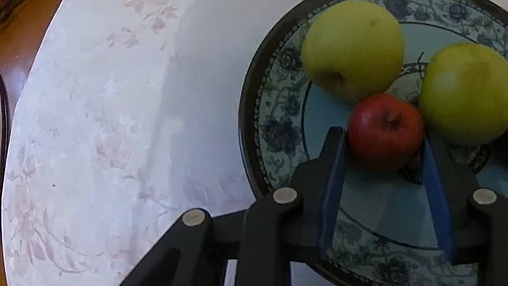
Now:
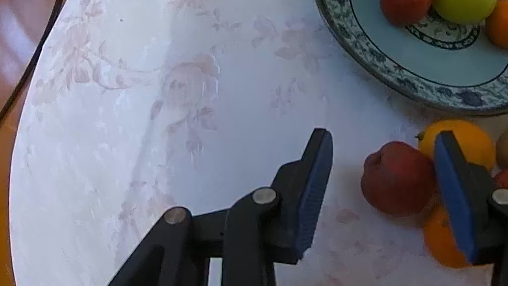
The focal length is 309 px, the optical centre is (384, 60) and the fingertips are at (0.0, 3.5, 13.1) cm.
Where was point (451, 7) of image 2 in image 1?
[452, 125]
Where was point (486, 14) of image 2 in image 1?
[505, 126]
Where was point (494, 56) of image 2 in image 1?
out of view
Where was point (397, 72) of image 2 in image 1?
[379, 251]
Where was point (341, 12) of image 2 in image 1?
[290, 171]
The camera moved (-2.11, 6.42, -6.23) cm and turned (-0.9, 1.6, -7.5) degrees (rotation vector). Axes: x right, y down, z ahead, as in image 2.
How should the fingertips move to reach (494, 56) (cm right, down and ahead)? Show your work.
In image 1: out of view, so can't triangulate
Depth by eye ≈ 20.2 cm
Right of the camera ≈ 7.5 cm
Down from the camera ≈ -0.3 cm
From the fingertips = (right, down, depth) - fingertips = (7.5, -0.3, 20.2) - (0.0, 3.5, 13.1) = (7.5, -3.8, 7.1) cm
Between the fingers? no
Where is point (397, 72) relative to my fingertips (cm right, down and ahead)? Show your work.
In image 1: (379, 251)
Lens distortion: too large to triangulate
Depth by eye ≈ 16.7 cm
Right of the camera = (x - centre x) · depth / focal length = (397 - 384) · 16.7 / 309 = 0.7 cm
Down from the camera = (y - centre y) · depth / focal length = (72 - 60) · 16.7 / 309 = 0.6 cm
From the fingertips = (right, down, depth) - fingertips = (0.7, 0.6, 16.7) - (0.0, 3.5, 13.1) = (0.7, -2.9, 3.6) cm
Between the fingers? no
